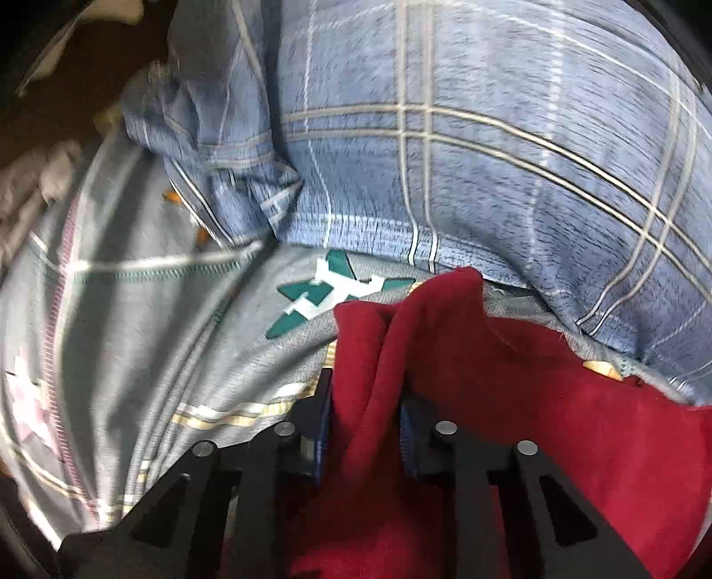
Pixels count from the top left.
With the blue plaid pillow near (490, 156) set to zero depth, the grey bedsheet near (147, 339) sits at 3.9 centimeters.
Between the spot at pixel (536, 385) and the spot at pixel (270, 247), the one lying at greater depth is the spot at pixel (270, 247).
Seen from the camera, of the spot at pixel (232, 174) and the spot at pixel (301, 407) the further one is the spot at pixel (232, 174).
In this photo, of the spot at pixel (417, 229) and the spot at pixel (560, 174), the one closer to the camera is the spot at pixel (560, 174).
